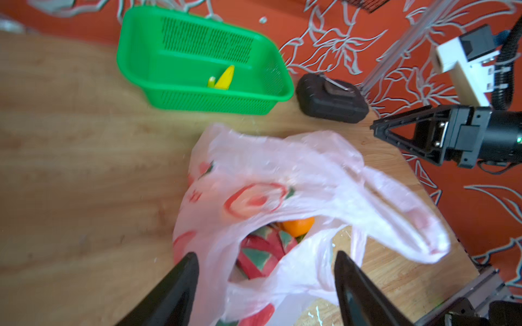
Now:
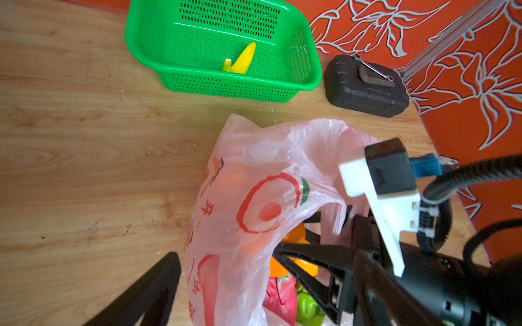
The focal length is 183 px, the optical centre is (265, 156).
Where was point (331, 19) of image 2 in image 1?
[296, 45]
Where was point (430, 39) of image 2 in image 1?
[377, 59]
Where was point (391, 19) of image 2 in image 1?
[345, 44]
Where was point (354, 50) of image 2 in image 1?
[318, 70]
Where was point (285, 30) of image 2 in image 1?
[258, 55]
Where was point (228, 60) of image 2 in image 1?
[212, 79]
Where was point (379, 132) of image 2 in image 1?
[349, 136]
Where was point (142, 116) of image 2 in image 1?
[131, 133]
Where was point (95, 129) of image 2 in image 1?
[84, 147]
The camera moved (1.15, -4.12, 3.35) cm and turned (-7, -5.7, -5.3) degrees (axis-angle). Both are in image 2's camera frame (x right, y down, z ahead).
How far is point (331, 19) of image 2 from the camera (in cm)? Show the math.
In image 1: (296, 45)
Lens distortion: small, but non-square pixels can throw off triangulation
Estimated depth ≈ 53.2 cm
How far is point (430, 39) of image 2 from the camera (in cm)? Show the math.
In image 1: (377, 59)
Lens distortion: small, but non-square pixels can throw off triangulation
Estimated depth ≈ 64.0 cm
